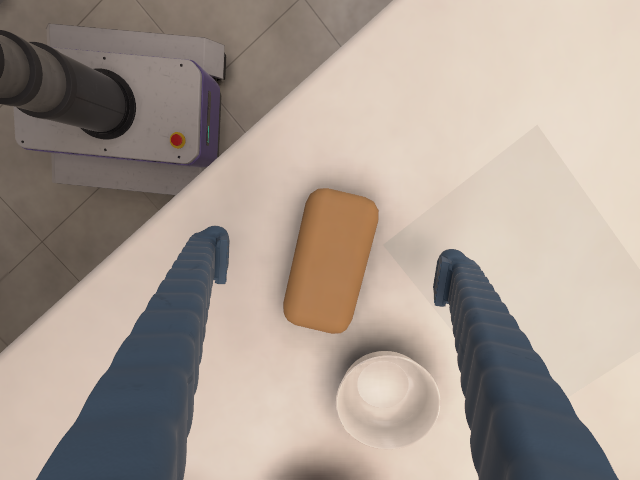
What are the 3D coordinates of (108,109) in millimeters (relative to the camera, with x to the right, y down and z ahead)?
(-569, -351, 857)

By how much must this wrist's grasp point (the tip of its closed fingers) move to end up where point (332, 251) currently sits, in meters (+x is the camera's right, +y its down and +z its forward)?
(0.001, -0.009, 0.012)

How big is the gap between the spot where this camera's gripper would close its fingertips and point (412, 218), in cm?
10.9

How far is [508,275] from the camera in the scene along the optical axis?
0.35 meters

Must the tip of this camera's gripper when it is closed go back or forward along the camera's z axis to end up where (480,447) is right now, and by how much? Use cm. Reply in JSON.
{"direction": "back", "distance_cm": 20.5}

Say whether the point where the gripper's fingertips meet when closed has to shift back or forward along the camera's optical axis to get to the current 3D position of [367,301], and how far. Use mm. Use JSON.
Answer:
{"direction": "forward", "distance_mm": 60}

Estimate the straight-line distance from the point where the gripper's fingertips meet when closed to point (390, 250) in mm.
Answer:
84

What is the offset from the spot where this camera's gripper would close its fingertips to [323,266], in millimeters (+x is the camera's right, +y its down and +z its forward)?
(-7, 6, 14)

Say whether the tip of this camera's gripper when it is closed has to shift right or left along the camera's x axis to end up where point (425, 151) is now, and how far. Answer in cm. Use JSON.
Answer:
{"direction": "right", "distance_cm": 10.0}

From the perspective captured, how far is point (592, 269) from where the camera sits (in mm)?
347

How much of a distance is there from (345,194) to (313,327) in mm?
141

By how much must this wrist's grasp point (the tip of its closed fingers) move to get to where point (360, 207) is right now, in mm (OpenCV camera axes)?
(28, -52, 6)

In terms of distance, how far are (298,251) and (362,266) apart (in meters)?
0.07

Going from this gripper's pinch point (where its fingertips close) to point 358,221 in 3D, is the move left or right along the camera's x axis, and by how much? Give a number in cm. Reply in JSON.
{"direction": "right", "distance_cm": 2.6}

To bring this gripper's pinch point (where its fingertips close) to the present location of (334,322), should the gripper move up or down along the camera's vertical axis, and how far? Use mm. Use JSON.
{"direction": "down", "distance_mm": 64}

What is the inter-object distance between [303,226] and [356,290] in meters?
0.09

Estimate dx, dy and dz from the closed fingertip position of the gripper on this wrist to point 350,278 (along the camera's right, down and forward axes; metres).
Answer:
(0.020, 0.018, 0.016)

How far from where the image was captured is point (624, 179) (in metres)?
0.33

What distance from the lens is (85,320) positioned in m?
0.38

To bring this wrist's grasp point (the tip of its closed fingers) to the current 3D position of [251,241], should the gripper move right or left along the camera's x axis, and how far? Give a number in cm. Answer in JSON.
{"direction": "left", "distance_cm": 8.8}
